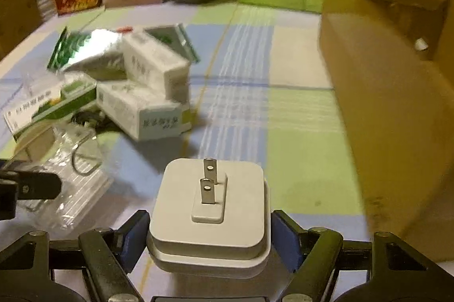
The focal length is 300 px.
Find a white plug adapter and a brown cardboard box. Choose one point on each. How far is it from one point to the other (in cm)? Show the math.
White plug adapter: at (209, 225), depth ~ 12.1 cm
Brown cardboard box: at (436, 120), depth ~ 11.0 cm
Offset across the image ~ 11.6 cm
Depth offset = 12.1 - 11.0 = 1.1 cm
Straight-line distance = sqrt(offset across the image**2 + depth offset**2) = sqrt(11.6**2 + 1.1**2) = 11.7 cm
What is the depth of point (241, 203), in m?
0.13
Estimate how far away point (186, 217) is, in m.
0.12
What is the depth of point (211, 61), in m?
0.38
